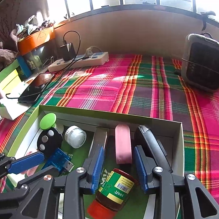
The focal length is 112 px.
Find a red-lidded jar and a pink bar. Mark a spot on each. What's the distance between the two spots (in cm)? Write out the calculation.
Red-lidded jar: pixel (113, 193), depth ~ 8.5 cm
Pink bar: pixel (123, 146), depth ~ 12.3 cm
Gap across the image ~ 3.8 cm
Depth gap = 12.3 - 8.5 = 3.8 cm
Straight-line distance = sqrt(gap across the image**2 + depth gap**2) = sqrt(3.8**2 + 3.8**2) = 5.4 cm
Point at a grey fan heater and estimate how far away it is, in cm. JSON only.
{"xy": [204, 63], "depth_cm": 16.3}
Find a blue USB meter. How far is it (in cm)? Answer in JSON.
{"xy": [56, 159], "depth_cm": 12.9}
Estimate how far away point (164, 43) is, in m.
0.319
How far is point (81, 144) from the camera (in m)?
0.150
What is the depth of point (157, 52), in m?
0.359
